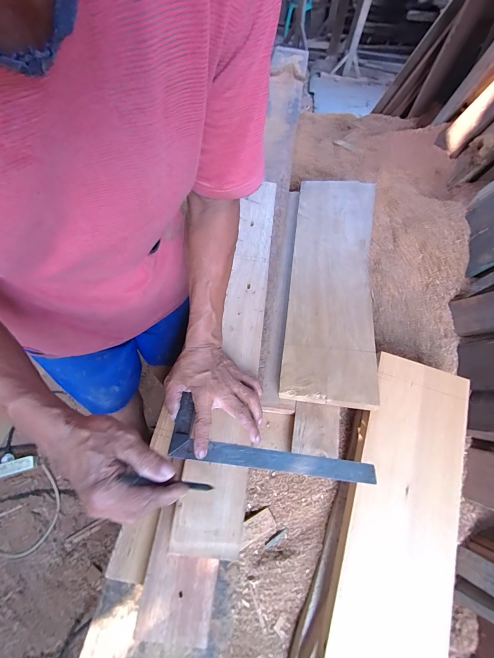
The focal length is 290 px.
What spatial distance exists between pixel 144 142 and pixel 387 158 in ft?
4.38

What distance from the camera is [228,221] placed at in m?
0.41

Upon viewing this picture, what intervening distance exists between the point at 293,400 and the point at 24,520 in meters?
0.99

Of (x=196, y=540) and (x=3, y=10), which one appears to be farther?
(x=196, y=540)

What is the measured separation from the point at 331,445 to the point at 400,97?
1.96 metres

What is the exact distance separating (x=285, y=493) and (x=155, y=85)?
702 mm

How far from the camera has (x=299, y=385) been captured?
0.60m

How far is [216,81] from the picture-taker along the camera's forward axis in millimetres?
236

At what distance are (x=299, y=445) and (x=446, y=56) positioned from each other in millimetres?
1801

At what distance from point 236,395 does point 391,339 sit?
1.848ft

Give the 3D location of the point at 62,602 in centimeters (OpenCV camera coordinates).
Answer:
(-51.8, 76.9, 83.6)

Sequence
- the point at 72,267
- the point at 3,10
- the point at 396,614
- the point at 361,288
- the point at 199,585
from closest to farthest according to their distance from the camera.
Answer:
the point at 3,10
the point at 72,267
the point at 199,585
the point at 396,614
the point at 361,288

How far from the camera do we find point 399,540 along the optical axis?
545mm

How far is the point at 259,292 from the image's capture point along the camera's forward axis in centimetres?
57.5

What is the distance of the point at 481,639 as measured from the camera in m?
0.56

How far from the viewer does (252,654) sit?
56.9cm

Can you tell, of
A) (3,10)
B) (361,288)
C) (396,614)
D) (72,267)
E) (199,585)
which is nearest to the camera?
(3,10)

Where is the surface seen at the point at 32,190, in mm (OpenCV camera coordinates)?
(-160, -104, 215)

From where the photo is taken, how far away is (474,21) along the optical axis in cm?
114.1

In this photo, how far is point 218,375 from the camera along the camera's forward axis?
43.5 centimetres

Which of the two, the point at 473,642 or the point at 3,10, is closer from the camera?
the point at 3,10

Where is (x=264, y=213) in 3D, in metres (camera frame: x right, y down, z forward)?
(0.043, -0.287, 0.702)

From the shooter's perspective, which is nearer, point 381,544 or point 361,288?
point 381,544
